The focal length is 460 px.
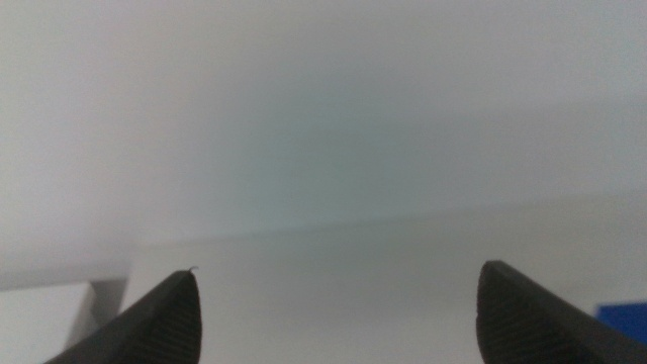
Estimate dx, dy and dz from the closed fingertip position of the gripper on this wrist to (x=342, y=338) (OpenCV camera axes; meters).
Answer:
(0.013, 0.156, 0.431)

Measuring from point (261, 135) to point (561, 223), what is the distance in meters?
0.464

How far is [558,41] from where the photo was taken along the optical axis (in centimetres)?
58.2

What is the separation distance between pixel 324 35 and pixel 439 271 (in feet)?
1.131

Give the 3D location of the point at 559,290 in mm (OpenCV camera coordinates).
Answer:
(297, 137, 590)

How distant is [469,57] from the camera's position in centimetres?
57.8

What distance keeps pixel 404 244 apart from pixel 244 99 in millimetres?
308

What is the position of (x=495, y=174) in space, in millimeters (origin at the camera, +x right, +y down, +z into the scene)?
(256, -15, 700)

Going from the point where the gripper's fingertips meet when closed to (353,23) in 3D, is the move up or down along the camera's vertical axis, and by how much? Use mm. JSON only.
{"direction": "up", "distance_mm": 216}

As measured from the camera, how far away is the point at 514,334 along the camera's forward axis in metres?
0.100

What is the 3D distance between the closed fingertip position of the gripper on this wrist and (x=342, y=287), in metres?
0.506

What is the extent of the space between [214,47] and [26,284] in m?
0.490

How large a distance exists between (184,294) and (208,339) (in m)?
0.492

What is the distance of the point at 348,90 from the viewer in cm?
58.3

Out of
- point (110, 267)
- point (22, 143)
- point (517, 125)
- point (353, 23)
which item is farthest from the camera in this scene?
point (110, 267)

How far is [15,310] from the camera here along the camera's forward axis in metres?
0.589

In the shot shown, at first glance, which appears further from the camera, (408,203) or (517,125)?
(408,203)

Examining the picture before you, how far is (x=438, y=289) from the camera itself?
1.976ft

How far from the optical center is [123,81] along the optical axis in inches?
21.25

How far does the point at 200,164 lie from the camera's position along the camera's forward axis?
24.42 inches

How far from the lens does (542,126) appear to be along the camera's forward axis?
2.162 feet

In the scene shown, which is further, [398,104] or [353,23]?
[398,104]

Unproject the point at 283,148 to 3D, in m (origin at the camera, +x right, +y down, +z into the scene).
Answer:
(-0.061, -0.049, 0.622)

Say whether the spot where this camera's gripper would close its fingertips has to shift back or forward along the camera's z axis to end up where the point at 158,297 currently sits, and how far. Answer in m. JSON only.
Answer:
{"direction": "back", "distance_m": 0.021}

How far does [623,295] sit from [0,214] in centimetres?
82.6

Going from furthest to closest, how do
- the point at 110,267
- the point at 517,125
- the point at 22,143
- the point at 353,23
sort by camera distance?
the point at 110,267 > the point at 517,125 > the point at 22,143 > the point at 353,23

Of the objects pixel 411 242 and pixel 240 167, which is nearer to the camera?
pixel 240 167
